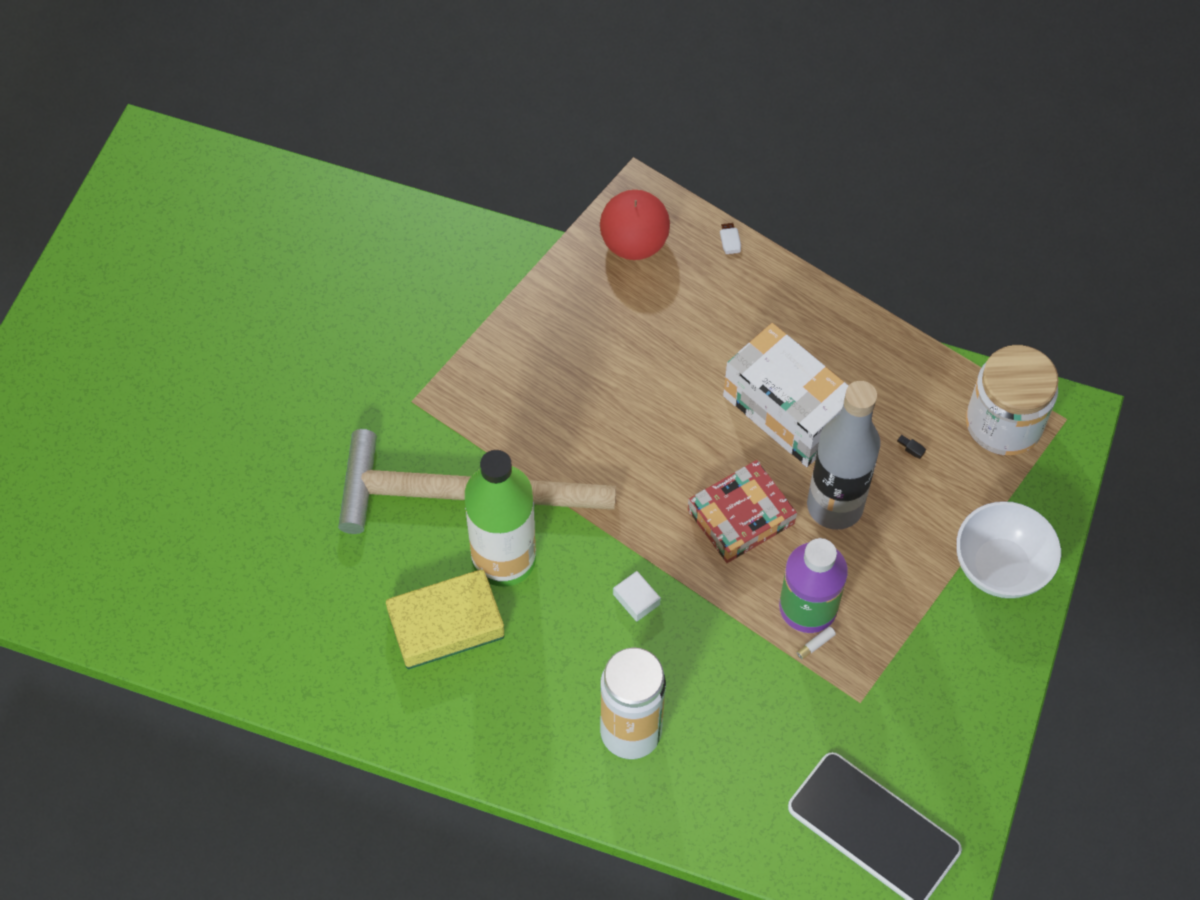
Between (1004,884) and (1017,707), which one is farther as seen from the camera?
(1004,884)

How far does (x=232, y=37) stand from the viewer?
3.27m

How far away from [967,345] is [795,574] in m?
1.09

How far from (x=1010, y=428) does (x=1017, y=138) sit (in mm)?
1179

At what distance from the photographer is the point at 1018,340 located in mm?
3004

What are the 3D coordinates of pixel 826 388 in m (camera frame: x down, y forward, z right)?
(-0.064, 2.128, 0.236)

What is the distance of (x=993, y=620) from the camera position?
2085 mm

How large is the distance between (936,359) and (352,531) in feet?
2.17

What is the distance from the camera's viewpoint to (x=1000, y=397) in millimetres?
2092

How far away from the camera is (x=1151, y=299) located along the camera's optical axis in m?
3.04

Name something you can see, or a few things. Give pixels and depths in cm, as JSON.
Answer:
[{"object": "phone", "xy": [874, 828], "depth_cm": 197.1}]

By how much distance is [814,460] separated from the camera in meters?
2.17

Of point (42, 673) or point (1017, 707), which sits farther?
point (42, 673)

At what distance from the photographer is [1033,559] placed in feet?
6.92

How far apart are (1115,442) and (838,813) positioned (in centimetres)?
113.3

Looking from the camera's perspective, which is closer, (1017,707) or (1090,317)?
(1017,707)

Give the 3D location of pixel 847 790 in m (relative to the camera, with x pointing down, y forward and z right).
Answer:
(0.332, 1.990, 0.241)

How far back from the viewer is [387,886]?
261.2 centimetres
